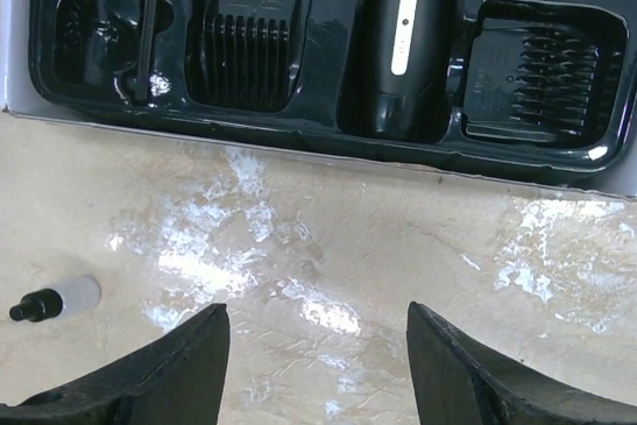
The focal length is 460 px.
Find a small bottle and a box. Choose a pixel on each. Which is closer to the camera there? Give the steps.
Small bottle: at (64, 298), depth ≈ 24.4 cm
Box: at (631, 178), depth ≈ 17.1 cm
Depths: 17.1 < 24.4
Closer to the camera: box
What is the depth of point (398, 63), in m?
0.19
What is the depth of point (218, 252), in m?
0.26
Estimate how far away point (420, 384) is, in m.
0.13
